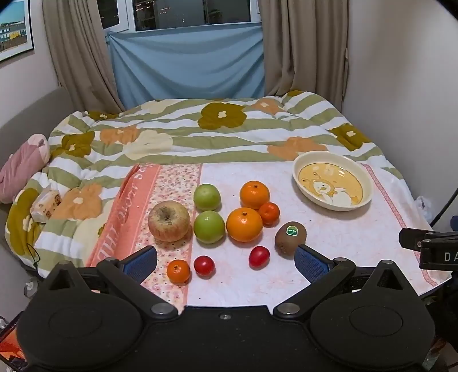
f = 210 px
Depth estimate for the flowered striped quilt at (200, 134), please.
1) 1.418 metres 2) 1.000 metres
2
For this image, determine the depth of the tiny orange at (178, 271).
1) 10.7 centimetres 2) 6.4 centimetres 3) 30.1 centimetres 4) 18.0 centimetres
3
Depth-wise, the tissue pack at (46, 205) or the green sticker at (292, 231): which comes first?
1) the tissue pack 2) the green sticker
2
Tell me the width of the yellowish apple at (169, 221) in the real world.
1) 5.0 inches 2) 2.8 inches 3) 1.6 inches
2
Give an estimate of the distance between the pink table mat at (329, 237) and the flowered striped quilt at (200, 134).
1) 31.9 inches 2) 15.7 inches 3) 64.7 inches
1
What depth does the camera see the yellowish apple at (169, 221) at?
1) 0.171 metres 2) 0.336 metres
2
